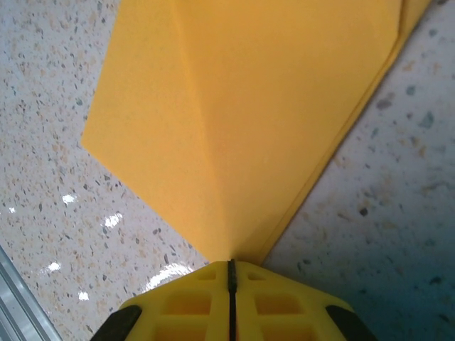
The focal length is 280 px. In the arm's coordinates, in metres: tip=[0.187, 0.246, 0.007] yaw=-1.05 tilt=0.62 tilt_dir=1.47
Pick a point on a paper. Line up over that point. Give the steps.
Paper: pixel (249, 106)
Spot straight below the gripper: (235, 273)
Offset right in the picture ≈ 0.006 m
Offset up in the picture ≈ 0.055 m
Picture right, in the arm's axes = (cos(yaw), sin(yaw)) = (cos(-1.05), sin(-1.05)) = (0.498, -0.867)
Picture up, in the arm's axes = (-sin(yaw), cos(yaw)) = (0.867, 0.498)
Move = offset right * picture right + offset up * picture up = 0.006 * (0.498, -0.867) + 0.055 * (0.867, 0.498) = (0.051, 0.022) m
Goal = tip + move = (0.187, 0.246) + (0.051, 0.022) = (0.238, 0.268) m
Distance to move = sqrt(0.051^2 + 0.022^2) = 0.056 m
Lined up to begin with (within 0.02 m)? 0.056 >= 0.02, so no
